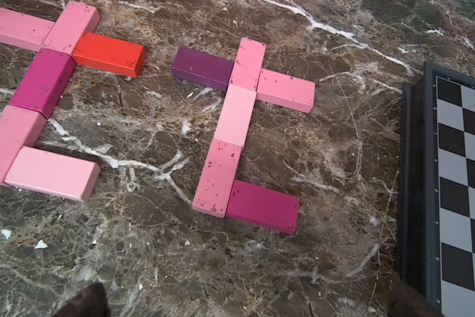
How far should I advance the hand so its fingertips are level with the magenta block located at (38, 93)? -> 17.2 centimeters
What left-right and up-down translation of the end effector aligns it with the red block located at (107, 53), leaving depth alone? -> 13.8 centimeters to the left; 3.4 centimeters up
How far forward is the light pink block located at (46, 172), measured from the fingertips along where the gripper points? -> 12.4 centimeters
